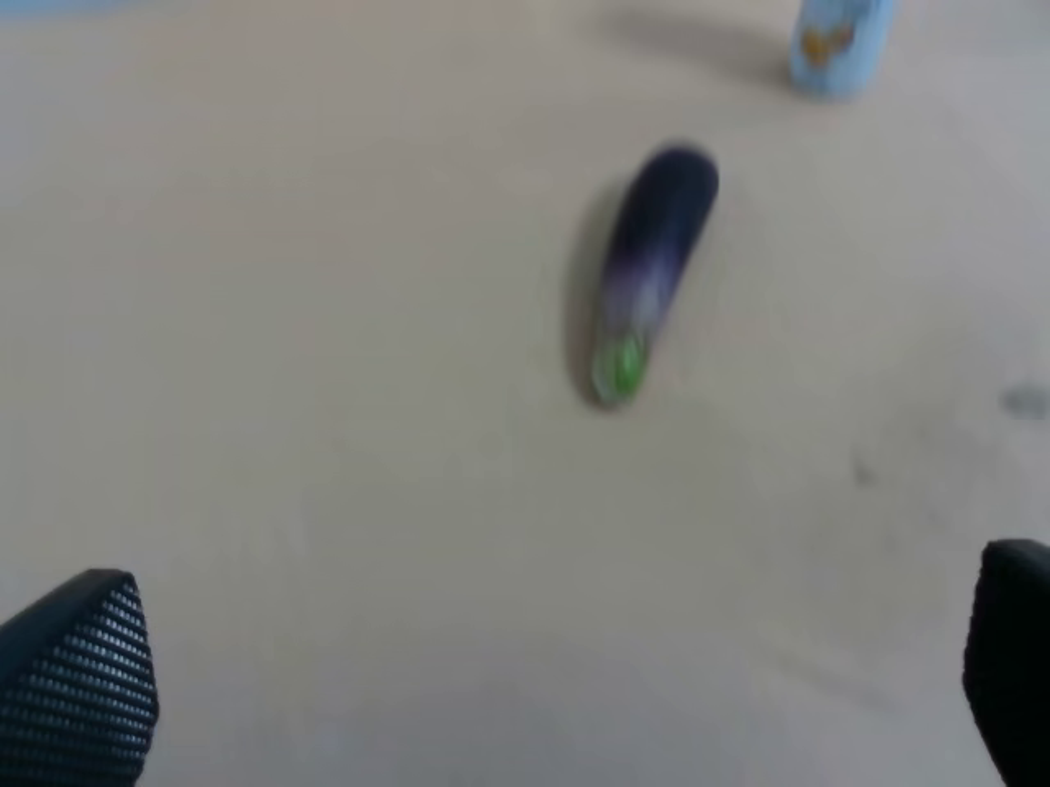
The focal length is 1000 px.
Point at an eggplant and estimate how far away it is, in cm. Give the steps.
Pixel: (668, 200)
Opposite edges: (605, 258), (677, 287)
Apparent size = sqrt((677 - 605)^2 + (287 - 258)^2) = 78 px
Actual size: about 3.4 cm
Distance = focal length * actual size / apparent size = 1000 * 3.4 / 78 = 43.6 cm
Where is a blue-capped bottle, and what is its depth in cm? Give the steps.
Pixel: (840, 33)
Opposite edges: (794, 35), (881, 52)
Apparent size = sqrt((881 - 794)^2 + (52 - 35)^2) = 89 px
Actual size: about 4.5 cm
Distance = focal length * actual size / apparent size = 1000 * 4.5 / 89 = 50.6 cm
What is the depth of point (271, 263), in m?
0.472
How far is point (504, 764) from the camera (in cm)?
34.8
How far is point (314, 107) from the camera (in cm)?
52.9
